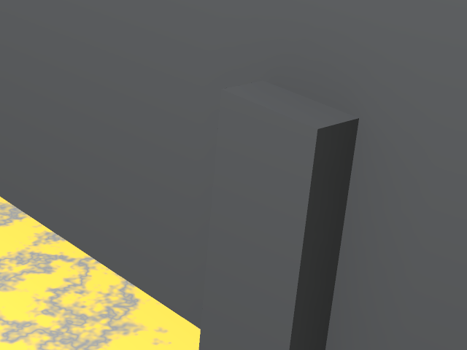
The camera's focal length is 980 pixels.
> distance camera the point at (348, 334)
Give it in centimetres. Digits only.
42.8
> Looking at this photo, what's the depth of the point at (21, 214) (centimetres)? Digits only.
92.0
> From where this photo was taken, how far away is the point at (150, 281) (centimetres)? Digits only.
52.8
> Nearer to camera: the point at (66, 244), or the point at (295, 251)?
point at (295, 251)
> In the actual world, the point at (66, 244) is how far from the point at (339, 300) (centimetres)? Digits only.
48.7
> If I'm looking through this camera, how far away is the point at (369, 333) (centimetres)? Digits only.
41.8
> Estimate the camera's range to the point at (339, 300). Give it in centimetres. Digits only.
42.7
